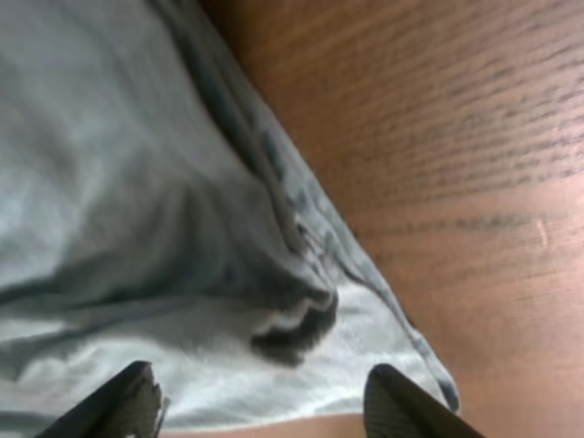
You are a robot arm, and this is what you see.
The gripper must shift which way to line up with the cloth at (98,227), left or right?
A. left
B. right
A
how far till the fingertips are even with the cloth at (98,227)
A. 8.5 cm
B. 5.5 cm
B
